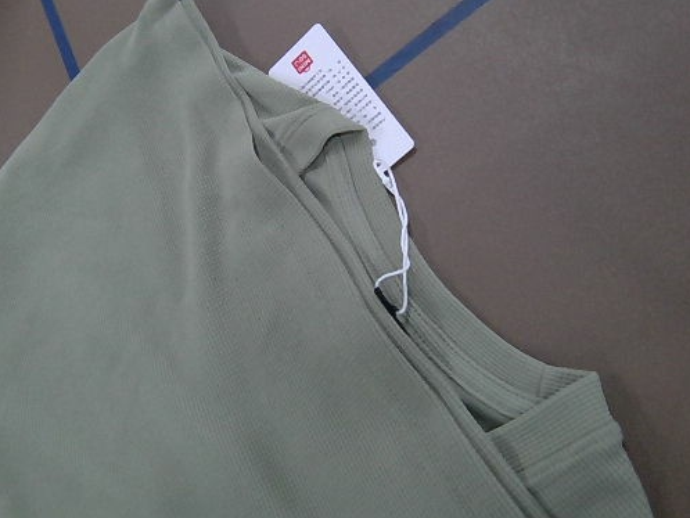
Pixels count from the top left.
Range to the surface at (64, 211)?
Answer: 40.9 centimetres
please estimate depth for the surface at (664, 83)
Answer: 27.6 centimetres
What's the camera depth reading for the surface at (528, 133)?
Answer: 29.4 centimetres
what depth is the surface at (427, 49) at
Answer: 32.9 centimetres
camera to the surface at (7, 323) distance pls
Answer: 40.1 centimetres
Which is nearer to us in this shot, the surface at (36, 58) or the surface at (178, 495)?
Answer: The surface at (178, 495)
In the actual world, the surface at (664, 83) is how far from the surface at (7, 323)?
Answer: 38.9 centimetres
